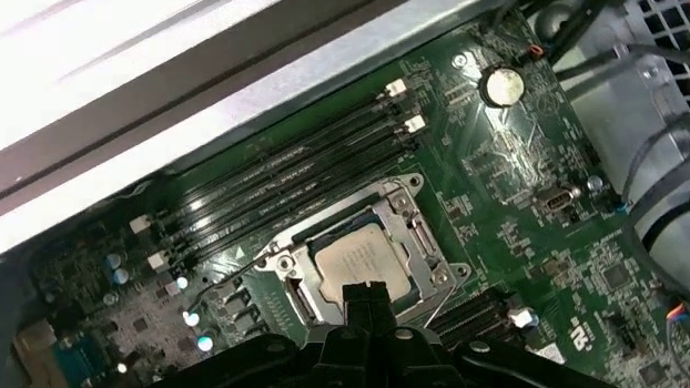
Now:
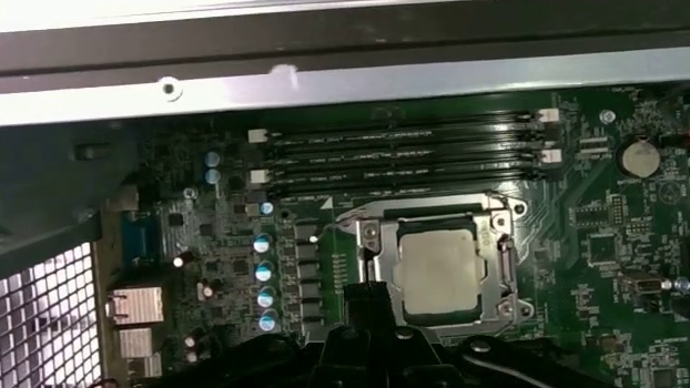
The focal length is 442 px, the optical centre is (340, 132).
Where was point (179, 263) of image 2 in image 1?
[123, 368]
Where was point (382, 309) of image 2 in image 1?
on the gripper
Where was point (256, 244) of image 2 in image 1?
[189, 319]
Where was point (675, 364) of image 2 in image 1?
[620, 258]
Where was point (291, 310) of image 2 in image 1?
hidden
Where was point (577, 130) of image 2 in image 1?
[438, 85]
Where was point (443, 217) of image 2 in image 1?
[347, 221]
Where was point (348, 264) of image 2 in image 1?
[282, 299]
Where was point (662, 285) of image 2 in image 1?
[571, 195]
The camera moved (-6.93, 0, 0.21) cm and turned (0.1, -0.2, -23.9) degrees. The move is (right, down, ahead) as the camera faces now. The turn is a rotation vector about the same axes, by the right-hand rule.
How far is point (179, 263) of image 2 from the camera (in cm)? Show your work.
Match in image 1: (123, 368)
Lens distortion: small
With the camera's turn undone = (123, 368) rotated by (-0.1, 0.2, 23.9) degrees = (48, 261)
Shift in x = 48 − 179 = -131 px
Pixels from centre = 48 − 340 = -292 px
Depth = (focal length × move right − pixels from centre × move ahead) / shift = (442 × (-6.93) − (-292) × 0.21) / (-131) = (-3063.06 − (-61.32)) / (-131) = -3001.74 / (-131) = 22.9 cm
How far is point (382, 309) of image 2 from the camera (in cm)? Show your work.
Match in image 1: it moves with the camera, so can't triangulate
Estimated depth ≈ 13.1 cm
